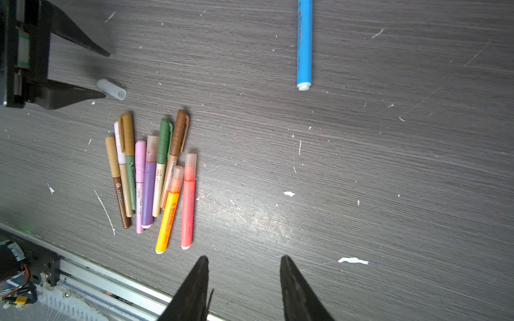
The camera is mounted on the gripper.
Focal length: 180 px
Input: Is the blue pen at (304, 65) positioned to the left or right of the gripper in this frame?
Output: right
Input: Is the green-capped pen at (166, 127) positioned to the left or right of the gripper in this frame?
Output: left
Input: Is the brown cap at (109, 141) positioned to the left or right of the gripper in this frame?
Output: left
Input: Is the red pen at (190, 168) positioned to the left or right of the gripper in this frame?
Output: left
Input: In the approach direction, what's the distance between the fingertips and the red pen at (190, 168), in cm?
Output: around 15.5 centimetres
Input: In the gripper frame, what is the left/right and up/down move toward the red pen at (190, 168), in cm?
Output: left: 8.3 centimetres, then down: 3.1 centimetres
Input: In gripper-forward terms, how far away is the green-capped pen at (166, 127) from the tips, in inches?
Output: around 7.1 inches
